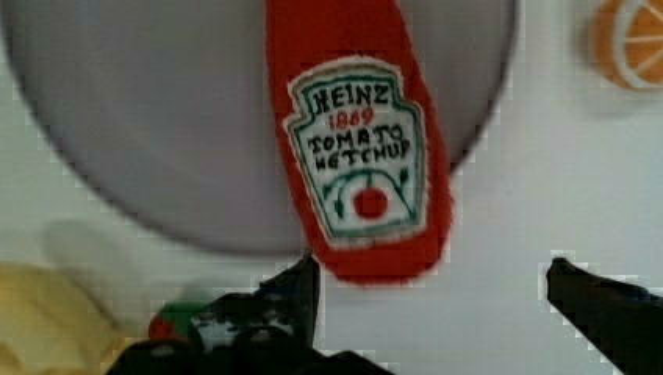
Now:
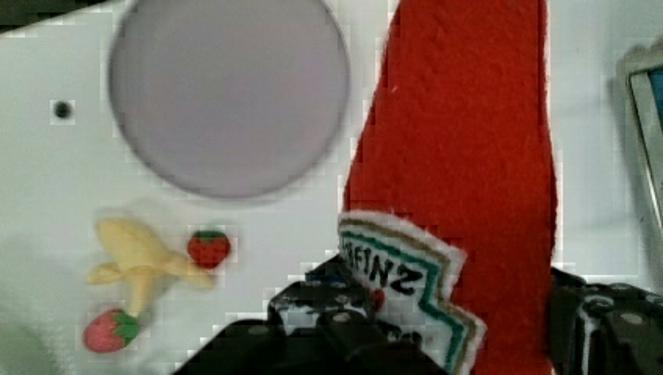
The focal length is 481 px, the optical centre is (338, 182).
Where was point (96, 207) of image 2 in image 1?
out of view
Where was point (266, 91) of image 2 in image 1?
out of view
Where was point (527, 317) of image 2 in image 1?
moved
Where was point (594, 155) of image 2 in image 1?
out of view
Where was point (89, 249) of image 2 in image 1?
out of view
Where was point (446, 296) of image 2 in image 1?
moved
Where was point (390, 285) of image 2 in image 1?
moved
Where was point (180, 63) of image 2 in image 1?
out of view
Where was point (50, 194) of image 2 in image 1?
out of view
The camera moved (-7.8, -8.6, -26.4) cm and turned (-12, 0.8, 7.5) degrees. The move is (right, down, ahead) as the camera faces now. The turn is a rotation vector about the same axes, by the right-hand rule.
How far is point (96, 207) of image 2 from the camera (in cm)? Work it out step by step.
Match in image 1: out of view, so can't triangulate
Depth ≈ 48.7 cm
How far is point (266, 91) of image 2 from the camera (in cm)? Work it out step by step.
Match in image 1: out of view, so can't triangulate
Depth ≈ 48.3 cm
